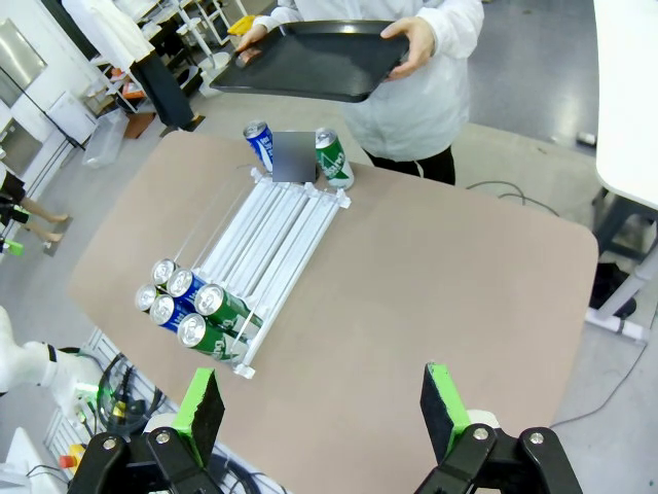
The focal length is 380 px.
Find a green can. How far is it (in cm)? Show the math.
Location: (332, 159)
Endpoints: (320, 164), (345, 154)
Span in the image = √((345 − 320)² + (164 − 154)²) = 27 px
Real span ≈ 5.0 cm
Depth = focal length × real span ÷ span in the image = 380 × 5.0 ÷ 27 = 70.4 cm
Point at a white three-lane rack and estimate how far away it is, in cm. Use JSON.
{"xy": [257, 256], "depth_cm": 71.6}
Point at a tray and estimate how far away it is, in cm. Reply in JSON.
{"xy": [336, 61], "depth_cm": 62.8}
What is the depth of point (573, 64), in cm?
184.0
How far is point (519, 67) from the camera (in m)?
1.95
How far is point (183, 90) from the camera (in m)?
2.87
